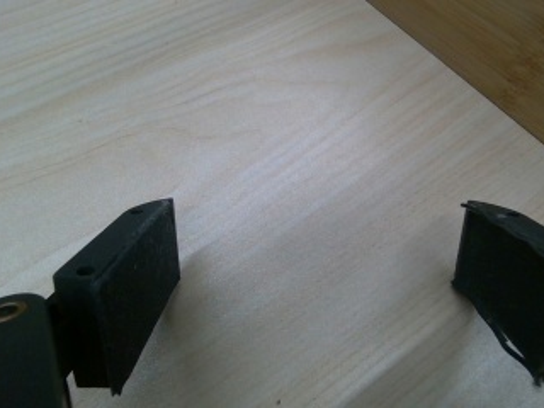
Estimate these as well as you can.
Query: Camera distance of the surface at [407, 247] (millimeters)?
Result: It's 124 millimeters away.
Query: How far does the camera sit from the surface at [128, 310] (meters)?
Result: The surface at [128, 310] sits about 0.069 meters away.
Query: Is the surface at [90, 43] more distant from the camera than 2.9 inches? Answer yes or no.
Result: Yes.
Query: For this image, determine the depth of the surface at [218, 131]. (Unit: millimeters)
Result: About 147 millimeters.
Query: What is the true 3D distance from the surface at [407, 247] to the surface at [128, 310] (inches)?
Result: Estimated: 3.6 inches.
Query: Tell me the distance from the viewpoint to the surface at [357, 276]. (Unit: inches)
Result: It's 4.7 inches away.
